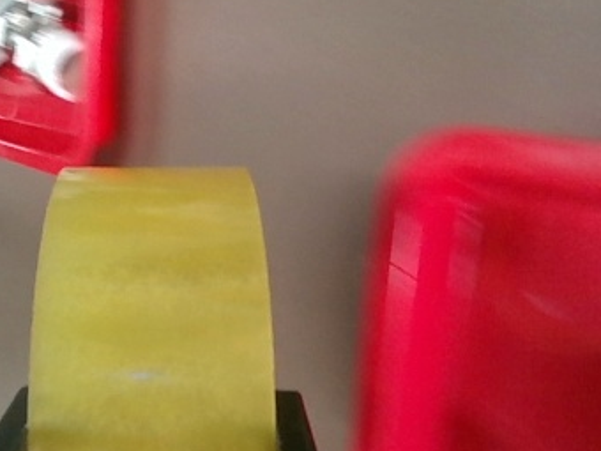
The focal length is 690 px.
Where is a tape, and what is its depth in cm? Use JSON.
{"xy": [152, 400], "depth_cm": 12.5}
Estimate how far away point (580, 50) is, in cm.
23.6
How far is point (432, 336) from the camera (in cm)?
27.6
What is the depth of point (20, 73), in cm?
54.8
